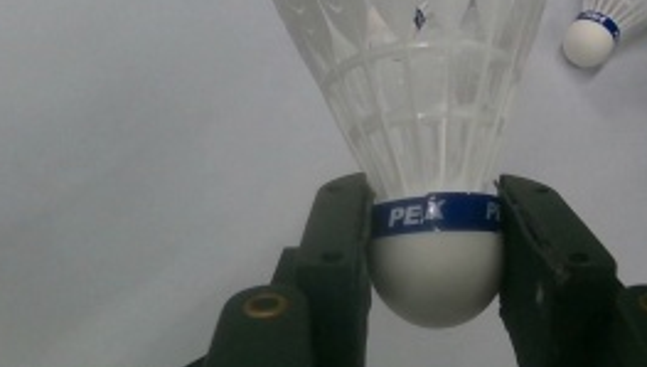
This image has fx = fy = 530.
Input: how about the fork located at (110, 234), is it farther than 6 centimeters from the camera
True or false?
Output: Not visible.
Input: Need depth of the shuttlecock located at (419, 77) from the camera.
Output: 7.7 centimeters.
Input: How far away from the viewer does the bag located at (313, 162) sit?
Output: No bag visible.
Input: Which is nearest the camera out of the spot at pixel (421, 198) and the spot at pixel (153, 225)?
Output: The spot at pixel (421, 198).
